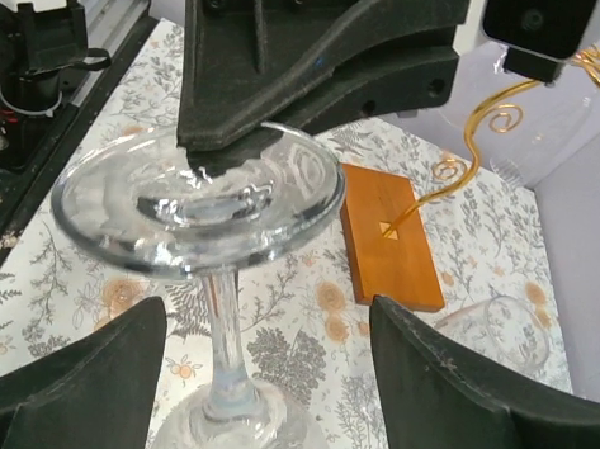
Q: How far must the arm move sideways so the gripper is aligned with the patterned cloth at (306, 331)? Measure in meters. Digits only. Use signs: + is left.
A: -0.04
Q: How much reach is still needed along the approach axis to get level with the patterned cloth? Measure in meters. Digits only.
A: 0.20
